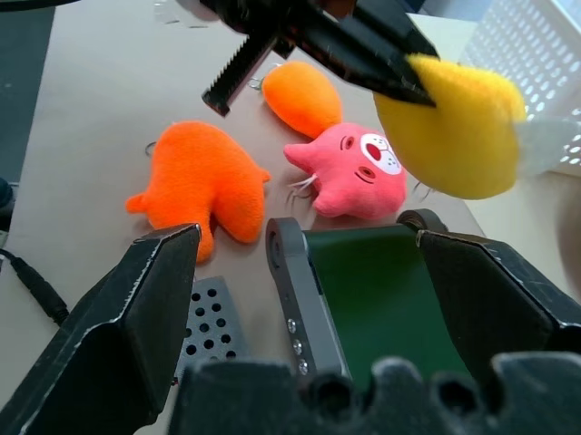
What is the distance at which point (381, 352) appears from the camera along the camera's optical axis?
0.18 metres

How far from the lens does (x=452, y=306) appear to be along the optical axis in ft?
0.28

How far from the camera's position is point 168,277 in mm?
74

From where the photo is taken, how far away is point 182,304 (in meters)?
0.09

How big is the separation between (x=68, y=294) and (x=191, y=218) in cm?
8.8

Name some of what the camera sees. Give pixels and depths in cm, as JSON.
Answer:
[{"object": "toy", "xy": [454, 127], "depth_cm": 15.8}, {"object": "pink plush", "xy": [349, 177], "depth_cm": 28.4}]

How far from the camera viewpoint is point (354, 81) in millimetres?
151

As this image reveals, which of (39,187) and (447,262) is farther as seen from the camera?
(39,187)

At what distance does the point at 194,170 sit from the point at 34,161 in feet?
0.43

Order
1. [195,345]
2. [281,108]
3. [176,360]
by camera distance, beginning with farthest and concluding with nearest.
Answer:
[281,108] > [195,345] > [176,360]

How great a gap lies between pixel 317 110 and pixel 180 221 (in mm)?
175

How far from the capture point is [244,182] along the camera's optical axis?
271 millimetres

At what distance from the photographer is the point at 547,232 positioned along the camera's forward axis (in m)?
0.36

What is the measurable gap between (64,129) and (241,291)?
0.687 feet

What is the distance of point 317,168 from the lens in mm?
298

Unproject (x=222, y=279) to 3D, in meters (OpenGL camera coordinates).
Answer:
(-0.039, -0.040, -0.224)

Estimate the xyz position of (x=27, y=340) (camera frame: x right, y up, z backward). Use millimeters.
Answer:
(-147, -71, -202)

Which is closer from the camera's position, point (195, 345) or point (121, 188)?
point (195, 345)
